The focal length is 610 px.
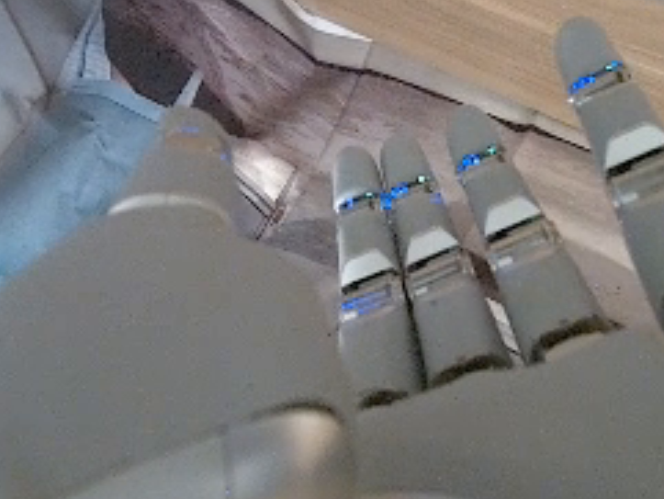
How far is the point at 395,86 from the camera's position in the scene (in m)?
0.76

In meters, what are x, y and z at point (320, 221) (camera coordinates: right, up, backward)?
(-0.012, 0.031, -0.741)

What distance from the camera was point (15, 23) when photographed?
0.87 metres

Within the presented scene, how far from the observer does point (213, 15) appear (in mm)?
754

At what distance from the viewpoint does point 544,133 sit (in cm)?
68.4

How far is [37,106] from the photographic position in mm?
898

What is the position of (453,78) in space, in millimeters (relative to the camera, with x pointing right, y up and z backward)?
(147, 190, -729)

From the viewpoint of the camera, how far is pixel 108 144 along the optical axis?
76.4cm

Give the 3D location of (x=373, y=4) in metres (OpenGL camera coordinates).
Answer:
(0.046, 0.249, -0.665)

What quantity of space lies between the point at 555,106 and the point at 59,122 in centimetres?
60.8

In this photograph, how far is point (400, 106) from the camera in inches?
29.61

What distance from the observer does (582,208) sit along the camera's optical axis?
0.63 metres

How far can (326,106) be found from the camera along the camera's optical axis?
2.593 feet
